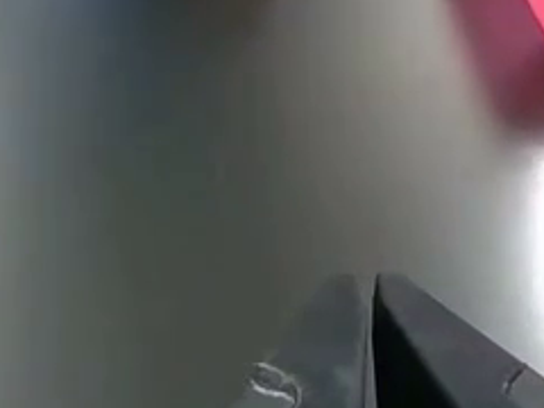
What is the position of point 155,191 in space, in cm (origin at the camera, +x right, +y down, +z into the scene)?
(-4.9, -0.5, 31.6)

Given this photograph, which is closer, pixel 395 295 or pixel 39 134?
pixel 395 295

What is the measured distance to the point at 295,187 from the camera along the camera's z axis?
0.346 m

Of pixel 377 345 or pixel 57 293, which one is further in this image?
pixel 57 293

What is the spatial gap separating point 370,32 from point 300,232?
0.161 meters

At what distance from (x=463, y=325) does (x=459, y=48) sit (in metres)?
0.402

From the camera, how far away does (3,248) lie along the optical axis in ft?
0.913

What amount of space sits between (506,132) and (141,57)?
21.7 cm

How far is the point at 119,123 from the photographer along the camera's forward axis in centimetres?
33.0

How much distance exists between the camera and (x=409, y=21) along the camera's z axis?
45.8 cm

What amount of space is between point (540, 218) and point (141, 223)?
221 millimetres

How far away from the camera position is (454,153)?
403mm

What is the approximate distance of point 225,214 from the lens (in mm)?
324

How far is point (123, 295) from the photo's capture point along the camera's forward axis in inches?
11.21

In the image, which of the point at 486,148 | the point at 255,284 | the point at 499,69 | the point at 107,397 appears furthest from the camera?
the point at 499,69

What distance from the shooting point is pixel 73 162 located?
0.310 metres

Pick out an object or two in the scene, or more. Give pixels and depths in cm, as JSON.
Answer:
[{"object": "black table", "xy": [157, 123], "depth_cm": 33.8}]

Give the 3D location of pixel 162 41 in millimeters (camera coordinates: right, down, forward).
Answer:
(-54, -81, 368)
